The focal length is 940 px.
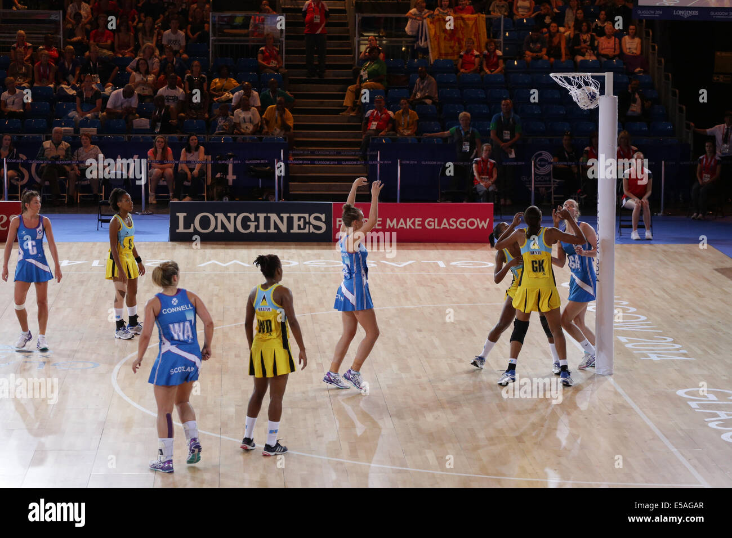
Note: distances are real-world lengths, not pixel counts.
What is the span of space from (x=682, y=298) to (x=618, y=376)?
4047 millimetres

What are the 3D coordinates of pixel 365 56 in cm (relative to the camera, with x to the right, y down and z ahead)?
(-1, -506, 2236)

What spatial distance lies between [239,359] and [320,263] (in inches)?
206

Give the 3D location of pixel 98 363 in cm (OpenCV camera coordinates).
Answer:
(-288, 102, 1013)

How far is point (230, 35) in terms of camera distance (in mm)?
22844

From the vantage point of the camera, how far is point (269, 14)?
22812 millimetres

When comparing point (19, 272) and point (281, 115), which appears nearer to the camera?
point (19, 272)

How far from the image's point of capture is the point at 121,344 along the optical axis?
35.7 ft

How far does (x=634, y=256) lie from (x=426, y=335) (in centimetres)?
632

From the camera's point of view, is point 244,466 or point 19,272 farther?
point 19,272

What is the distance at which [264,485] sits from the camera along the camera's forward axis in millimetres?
7020

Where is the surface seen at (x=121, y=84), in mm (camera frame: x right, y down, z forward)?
(-5725, -4325, 22016)

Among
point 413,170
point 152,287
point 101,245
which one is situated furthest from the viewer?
point 413,170

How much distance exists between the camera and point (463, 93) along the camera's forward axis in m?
22.1

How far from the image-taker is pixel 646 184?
17766mm

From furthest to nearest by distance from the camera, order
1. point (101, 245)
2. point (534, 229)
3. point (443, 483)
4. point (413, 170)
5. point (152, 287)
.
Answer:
point (413, 170), point (101, 245), point (152, 287), point (534, 229), point (443, 483)

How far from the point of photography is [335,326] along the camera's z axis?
11.8 metres

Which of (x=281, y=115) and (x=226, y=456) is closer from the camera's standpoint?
(x=226, y=456)

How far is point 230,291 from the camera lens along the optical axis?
532 inches

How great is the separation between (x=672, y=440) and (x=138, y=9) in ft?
63.5

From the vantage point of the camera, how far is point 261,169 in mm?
20125

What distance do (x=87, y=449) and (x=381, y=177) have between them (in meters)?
13.7

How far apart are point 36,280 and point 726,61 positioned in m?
19.5
